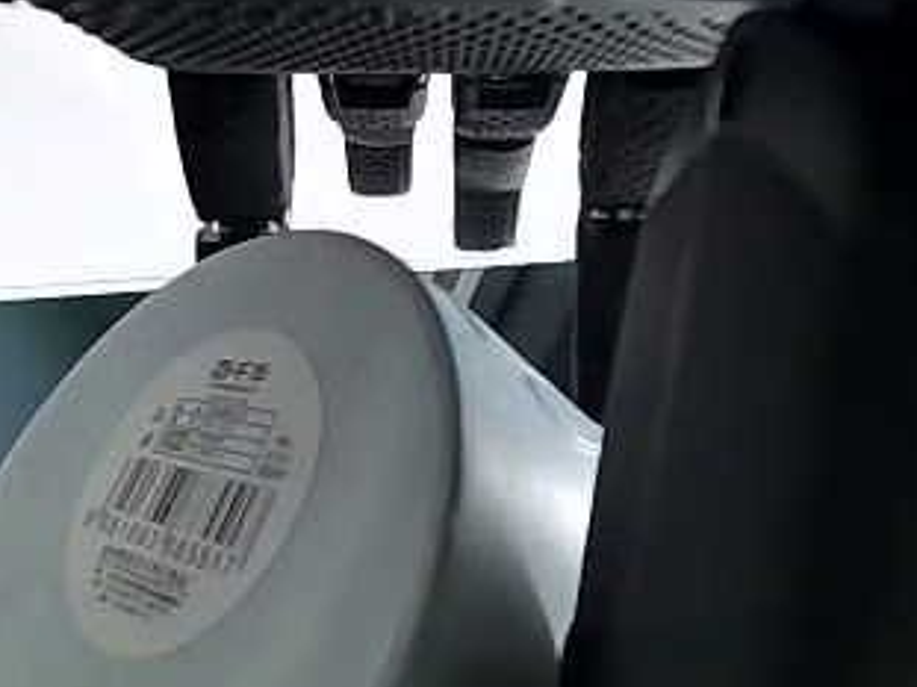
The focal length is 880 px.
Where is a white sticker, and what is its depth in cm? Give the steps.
Location: (199, 485)
Edge pixels: (109, 649), (282, 338)
Size in pixels = √((282 - 109)² + (649 - 338)²) = 356 px
True size ≈ 3.3 cm
Distance = focal length × true size / size in pixels = 880 × 3.3 / 356 = 8.2 cm
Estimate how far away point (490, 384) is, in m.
0.078
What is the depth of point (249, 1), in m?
0.067
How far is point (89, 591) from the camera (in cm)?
8.6
